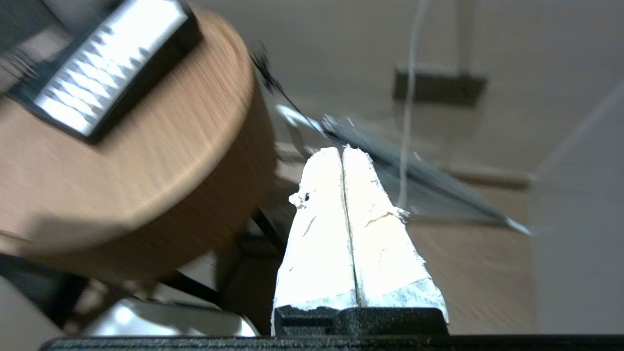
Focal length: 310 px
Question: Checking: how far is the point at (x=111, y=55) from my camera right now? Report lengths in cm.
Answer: 38.4

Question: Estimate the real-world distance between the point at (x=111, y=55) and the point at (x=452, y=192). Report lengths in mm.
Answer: 760

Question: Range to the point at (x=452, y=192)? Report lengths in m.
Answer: 0.801

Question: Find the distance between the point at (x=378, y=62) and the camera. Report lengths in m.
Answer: 0.610

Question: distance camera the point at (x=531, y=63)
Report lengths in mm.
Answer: 540

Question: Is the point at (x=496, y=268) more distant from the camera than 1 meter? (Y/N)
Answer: N.

